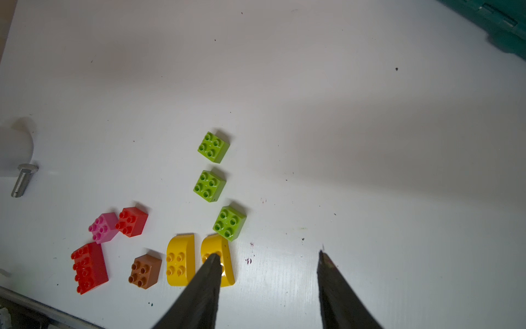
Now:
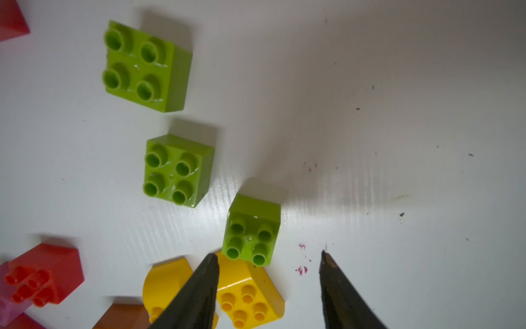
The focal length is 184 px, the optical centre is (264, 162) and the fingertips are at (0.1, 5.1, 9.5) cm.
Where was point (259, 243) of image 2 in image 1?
[230, 226]
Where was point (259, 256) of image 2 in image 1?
[227, 233]
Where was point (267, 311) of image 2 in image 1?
[223, 274]
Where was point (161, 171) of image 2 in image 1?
[202, 183]
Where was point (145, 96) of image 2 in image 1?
[209, 155]
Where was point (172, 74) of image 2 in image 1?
[220, 151]
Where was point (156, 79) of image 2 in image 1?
[214, 151]
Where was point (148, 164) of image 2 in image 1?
[199, 178]
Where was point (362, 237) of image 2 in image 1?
[282, 247]
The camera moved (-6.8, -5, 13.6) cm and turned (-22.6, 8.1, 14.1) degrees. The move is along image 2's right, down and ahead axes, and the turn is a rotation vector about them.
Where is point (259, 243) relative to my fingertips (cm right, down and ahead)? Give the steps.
In image 1: (230, 226)
Lens distortion: small
Without the rotation = (230, 226) rotated by (22.6, -8.1, -14.1) degrees = (213, 162)
Disparity in y = 162 - 243 = -81 px
Pixels from centre = 162 - 162 = 0 px
Depth = (focal length * move down - pixels from centre * move ahead) / disparity = (184 * (-5) - 0 * 13.6) / (-81) = (-920 - 0) / (-81) = -920 / (-81) = 11.4 cm
Right of the camera: about -0.3 cm
Down from the camera: about 4.7 cm
From the fingertips = (right, down, depth) - fingertips = (-0.3, 4.7, 11.4) - (0.1, 5.1, 9.5) = (-0.4, -0.4, 1.9) cm
Would the fingertips close on that exact spot? no
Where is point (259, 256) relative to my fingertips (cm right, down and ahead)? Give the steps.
In image 1: (227, 233)
Lens distortion: small
Without the rotation = (227, 233) rotated by (22.6, -8.1, -14.1) degrees = (212, 168)
Disparity in y = 168 - 256 = -88 px
Pixels from centre = 168 - 162 = 6 px
Depth = (focal length * move down - pixels from centre * move ahead) / disparity = (184 * (-5) - 6 * 13.6) / (-88) = (-920 - 81.6) / (-88) = -1001.6 / (-88) = 11.4 cm
Right of the camera: about -0.3 cm
Down from the camera: about 5.4 cm
From the fingertips = (right, down, depth) - fingertips = (-0.3, 5.4, 11.4) - (0.1, 5.1, 9.5) = (-0.4, 0.3, 1.9) cm
Would the fingertips close on that exact spot? no
